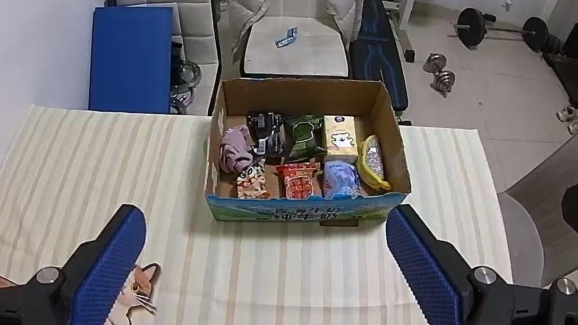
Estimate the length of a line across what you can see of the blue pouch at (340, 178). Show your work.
Physical size ≈ 6.5 cm
Edge pixels: (322, 179), (358, 178)
Apparent size = √((358 - 322)² + (179 - 178)²) = 36 px
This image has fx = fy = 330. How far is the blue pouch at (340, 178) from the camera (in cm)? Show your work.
Distance from the camera = focal length × physical size / apparent size = 330 × 6.5 / 36 = 59.6 cm
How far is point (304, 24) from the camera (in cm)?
135.4
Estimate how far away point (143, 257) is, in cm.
49.9
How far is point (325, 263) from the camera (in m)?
0.497
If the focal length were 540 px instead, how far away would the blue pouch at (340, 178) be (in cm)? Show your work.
Distance from the camera = focal length × physical size / apparent size = 540 × 6.5 / 36 = 97.5 cm
